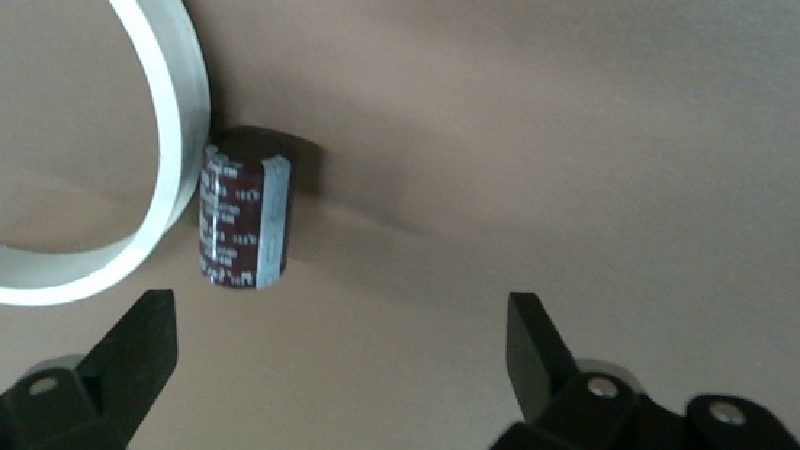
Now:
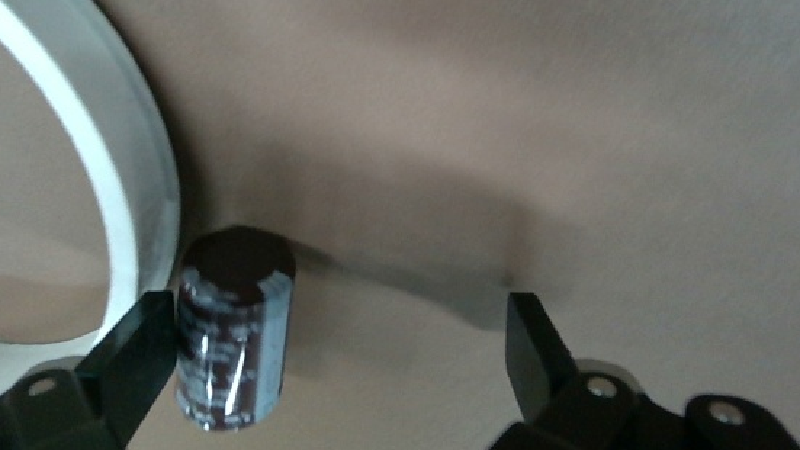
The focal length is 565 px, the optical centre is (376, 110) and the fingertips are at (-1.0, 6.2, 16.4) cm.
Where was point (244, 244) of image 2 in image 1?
[256, 136]
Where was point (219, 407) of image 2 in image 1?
[226, 264]
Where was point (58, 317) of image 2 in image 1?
[100, 226]
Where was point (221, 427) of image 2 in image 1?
[228, 283]
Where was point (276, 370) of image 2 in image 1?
[276, 245]
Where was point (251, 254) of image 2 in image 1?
[261, 142]
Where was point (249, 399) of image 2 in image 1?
[250, 262]
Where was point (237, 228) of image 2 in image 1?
[253, 128]
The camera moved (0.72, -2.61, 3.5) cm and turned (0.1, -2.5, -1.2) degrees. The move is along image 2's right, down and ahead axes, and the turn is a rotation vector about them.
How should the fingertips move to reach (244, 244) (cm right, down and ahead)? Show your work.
Match in image 1: (256, 136)
Lens distortion: small
With the camera's turn undone = (256, 136) rotated by (-0.1, 2.5, 1.2) degrees = (281, 135)
Shift in y = 135 - 244 = -109 px
Pixels from centre = 135 - 110 = 25 px
Depth = (focal length * move down - pixels from centre * move ahead) / shift = (565 * (-2.61) - 25 * 3.5) / (-109) = (-1474.65 - 87.5) / (-109) = -1562.15 / (-109) = 14.3 cm
Right of the camera = (x - centre x) * depth / focal length = (244 - 376) * 14.3 / 565 = -3.3 cm
Down from the camera = (y - centre y) * depth / focal length = (244 - 110) * 14.3 / 565 = 3.4 cm
Offset = (right, down, depth) - fingertips = (-3.3, 3.4, 14.3) - (-1.0, 6.2, 16.4) = (-2.3, -2.8, -2.1) cm
Is that point where the fingertips would close? no
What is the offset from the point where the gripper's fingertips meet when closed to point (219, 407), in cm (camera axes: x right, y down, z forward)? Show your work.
Match in image 1: (226, 264)
Lens distortion: small
With the camera's turn undone = (226, 264) rotated by (-0.1, 2.5, 1.2) degrees = (249, 261)
Shift in y = 261 - 407 = -146 px
Pixels from centre = 261 - 110 = 151 px
Depth = (focal length * move down - pixels from centre * move ahead) / shift = (565 * (-2.61) - 151 * 3.5) / (-146) = (-1474.65 - 528.5) / (-146) = -2003.15 / (-146) = 13.7 cm
Right of the camera = (x - centre x) * depth / focal length = (219 - 376) * 13.7 / 565 = -3.8 cm
Down from the camera = (y - centre y) * depth / focal length = (407 - 110) * 13.7 / 565 = 7.2 cm
Offset = (right, down, depth) - fingertips = (-3.8, 7.2, 13.7) - (-1.0, 6.2, 16.4) = (-2.8, 1.0, -2.7) cm
Is that point where the fingertips would close? maybe
